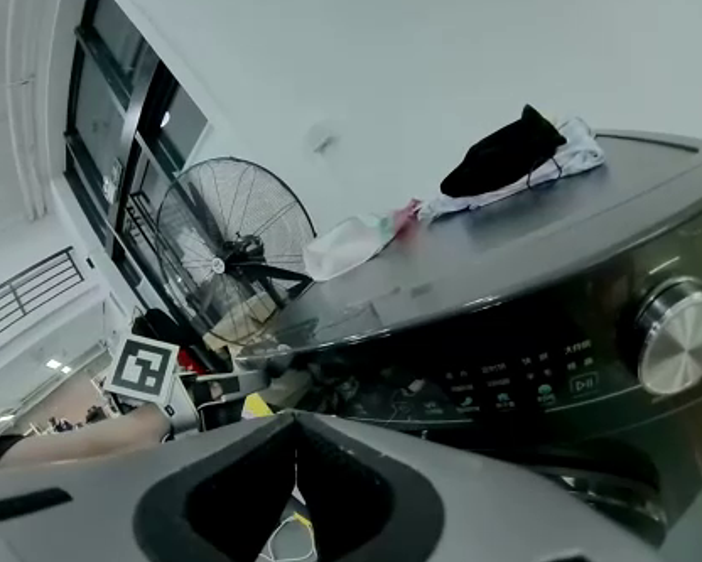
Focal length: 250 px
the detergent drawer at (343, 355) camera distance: 219 mm
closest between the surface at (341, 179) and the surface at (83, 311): The surface at (341, 179)
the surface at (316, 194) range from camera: 1030 mm
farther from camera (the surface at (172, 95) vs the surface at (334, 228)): The surface at (172, 95)
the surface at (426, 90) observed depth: 701 mm
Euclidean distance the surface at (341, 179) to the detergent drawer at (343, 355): 866 mm
